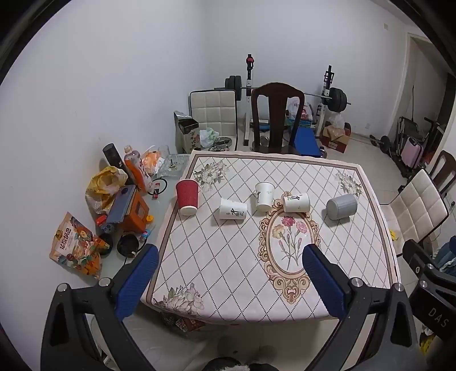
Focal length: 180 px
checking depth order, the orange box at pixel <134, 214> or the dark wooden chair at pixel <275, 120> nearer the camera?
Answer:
The orange box is closest.
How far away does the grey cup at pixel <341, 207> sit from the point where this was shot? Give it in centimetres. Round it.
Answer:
About 54 centimetres.
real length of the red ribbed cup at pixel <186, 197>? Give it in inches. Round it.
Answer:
5 inches end to end.
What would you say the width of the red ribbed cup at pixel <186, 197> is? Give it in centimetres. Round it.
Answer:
8 centimetres wide.
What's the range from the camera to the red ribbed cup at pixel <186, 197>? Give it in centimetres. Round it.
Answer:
Somewhere near 61 centimetres.
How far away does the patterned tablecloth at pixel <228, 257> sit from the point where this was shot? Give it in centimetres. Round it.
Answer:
The patterned tablecloth at pixel <228, 257> sits about 53 centimetres away.
